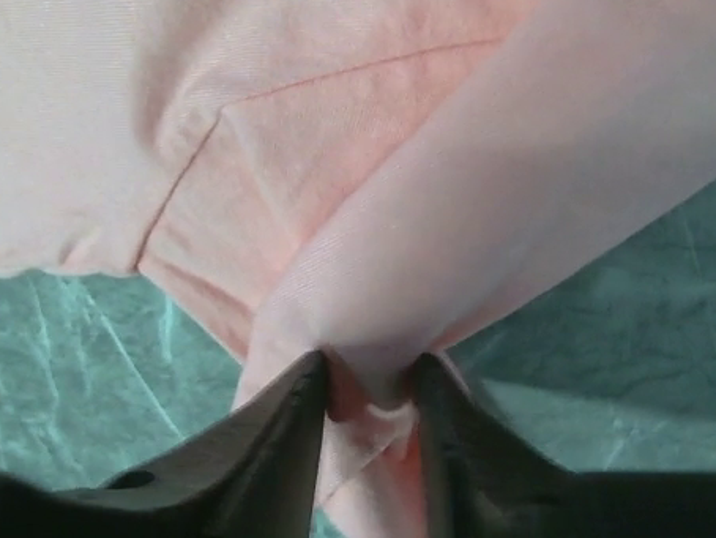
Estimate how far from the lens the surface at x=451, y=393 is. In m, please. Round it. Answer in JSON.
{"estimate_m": 0.11}
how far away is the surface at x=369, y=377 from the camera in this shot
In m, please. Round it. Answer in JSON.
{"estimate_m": 0.14}
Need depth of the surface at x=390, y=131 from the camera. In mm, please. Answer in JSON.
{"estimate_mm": 123}
